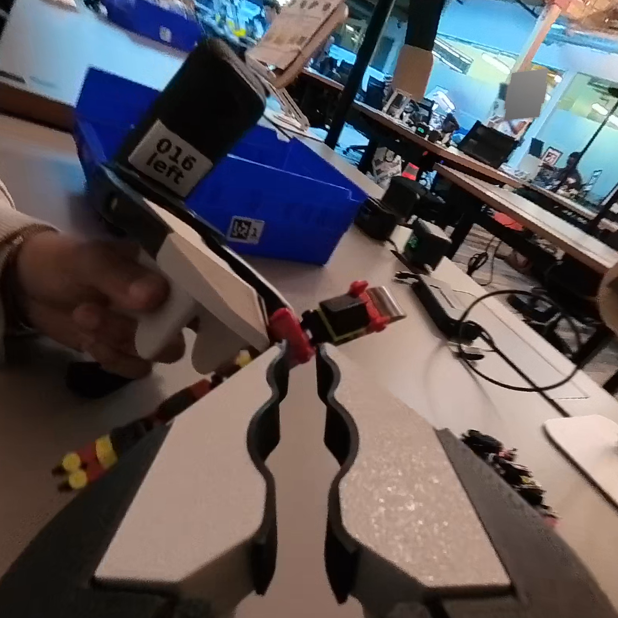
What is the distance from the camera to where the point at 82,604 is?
54 millimetres

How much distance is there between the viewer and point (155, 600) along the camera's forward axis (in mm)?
54

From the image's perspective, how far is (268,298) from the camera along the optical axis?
0.657ft

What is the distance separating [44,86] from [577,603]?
80.7 cm

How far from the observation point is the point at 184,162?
0.270 metres

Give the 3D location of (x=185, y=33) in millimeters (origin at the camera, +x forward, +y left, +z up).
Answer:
(1822, 474, 1011)

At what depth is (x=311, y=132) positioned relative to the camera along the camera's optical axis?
1.383 meters

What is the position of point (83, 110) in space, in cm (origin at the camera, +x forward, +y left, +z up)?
(53.4, 26.2, 21.8)

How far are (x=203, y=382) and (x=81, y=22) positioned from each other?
5.109 feet

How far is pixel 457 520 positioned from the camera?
0.224 ft

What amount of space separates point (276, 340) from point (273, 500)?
0.311 ft

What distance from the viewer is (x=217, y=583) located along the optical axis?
0.060m

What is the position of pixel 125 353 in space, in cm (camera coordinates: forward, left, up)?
(23.3, 10.3, -2.7)

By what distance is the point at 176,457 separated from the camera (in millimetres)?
81

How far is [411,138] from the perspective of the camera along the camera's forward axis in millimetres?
2556

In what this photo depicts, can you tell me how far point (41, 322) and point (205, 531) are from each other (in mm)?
232

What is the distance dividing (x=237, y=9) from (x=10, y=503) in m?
6.480
